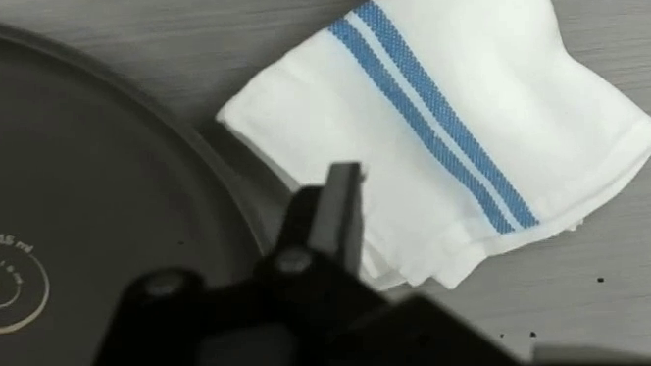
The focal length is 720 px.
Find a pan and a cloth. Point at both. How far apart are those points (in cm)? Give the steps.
Pan: at (3, 183), depth ≈ 36.8 cm
Cloth: at (439, 90), depth ≈ 36.2 cm
Difference in the image plane ≈ 22.8 cm
Depth difference = 36.8 - 36.2 = 0.6 cm
Straight-line distance = √(difference in the image plane² + depth difference²) = √(22.8² + 0.6²) = 22.8 cm
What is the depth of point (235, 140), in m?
0.374
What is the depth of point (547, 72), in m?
0.366
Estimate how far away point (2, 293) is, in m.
0.389
